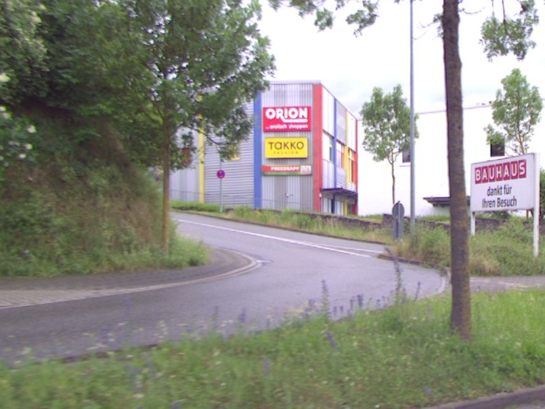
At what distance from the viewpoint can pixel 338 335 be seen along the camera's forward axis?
23.0 feet

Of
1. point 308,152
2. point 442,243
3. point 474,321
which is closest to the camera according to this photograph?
point 474,321

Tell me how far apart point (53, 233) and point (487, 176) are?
40.3ft

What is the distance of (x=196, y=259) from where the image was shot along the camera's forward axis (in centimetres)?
1743

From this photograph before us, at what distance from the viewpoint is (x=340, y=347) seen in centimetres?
665

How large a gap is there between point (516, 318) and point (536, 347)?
1591 millimetres

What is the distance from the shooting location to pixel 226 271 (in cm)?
1579

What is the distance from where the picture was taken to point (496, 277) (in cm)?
1471

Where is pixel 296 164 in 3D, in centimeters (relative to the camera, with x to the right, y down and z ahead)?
(197, -290, 5256)

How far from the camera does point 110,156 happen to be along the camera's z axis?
17914 mm

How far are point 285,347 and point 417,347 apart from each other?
1.49 metres

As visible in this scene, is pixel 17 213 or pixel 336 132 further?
pixel 336 132

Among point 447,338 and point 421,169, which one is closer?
point 447,338

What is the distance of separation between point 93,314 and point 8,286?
3.52m

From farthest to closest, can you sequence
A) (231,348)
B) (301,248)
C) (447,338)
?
(301,248) > (447,338) > (231,348)

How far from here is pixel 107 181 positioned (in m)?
16.8

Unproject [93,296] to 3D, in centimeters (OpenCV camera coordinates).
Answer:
(-281, 144, 1134)

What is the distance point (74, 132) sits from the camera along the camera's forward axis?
16.5 metres

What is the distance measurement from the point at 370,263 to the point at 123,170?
6.92 meters

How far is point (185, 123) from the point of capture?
17.3m

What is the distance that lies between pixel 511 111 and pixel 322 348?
28.9m

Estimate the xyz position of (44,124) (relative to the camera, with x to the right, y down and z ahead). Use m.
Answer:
(-5.07, -1.70, 16.53)

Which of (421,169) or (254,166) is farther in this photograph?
(254,166)
